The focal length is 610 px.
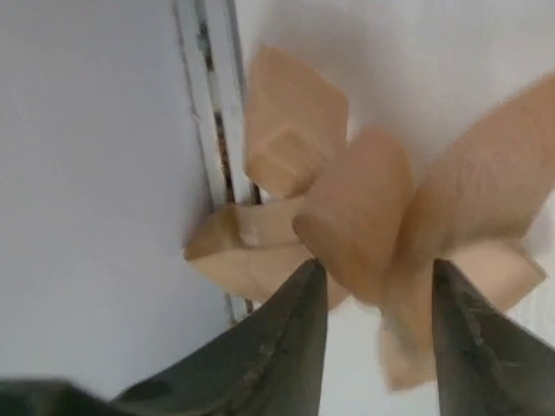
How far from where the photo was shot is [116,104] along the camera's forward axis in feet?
0.768

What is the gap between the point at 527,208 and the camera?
166 mm

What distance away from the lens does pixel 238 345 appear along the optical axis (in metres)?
0.094

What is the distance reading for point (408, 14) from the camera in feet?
0.541

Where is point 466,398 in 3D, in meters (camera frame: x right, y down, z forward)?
(0.024, 0.024, 0.074)

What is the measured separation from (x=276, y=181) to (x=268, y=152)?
0.011m

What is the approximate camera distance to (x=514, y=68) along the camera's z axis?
156 mm

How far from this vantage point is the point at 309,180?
7.46 inches

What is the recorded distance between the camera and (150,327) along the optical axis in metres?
0.287

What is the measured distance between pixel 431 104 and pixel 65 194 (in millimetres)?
139

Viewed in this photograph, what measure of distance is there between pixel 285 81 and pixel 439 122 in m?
0.048

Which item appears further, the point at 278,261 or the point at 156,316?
the point at 156,316

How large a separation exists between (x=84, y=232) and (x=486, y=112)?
160mm

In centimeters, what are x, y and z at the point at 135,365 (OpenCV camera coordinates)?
(-6.2, 7.1, 28.9)

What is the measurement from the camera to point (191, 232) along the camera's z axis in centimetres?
26.3

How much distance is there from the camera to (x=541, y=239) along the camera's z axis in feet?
0.575

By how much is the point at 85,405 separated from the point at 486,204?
0.483 feet

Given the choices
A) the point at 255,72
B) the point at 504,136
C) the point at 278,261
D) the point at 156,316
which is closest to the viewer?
the point at 504,136

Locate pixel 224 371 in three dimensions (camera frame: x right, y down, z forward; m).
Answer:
(-0.007, 0.022, 0.083)

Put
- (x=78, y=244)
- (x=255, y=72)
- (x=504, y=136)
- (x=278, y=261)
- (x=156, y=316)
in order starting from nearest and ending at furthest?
(x=504, y=136), (x=255, y=72), (x=278, y=261), (x=78, y=244), (x=156, y=316)

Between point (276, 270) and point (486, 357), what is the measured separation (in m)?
0.141

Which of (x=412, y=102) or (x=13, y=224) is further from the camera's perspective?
(x=13, y=224)

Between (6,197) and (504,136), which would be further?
(6,197)
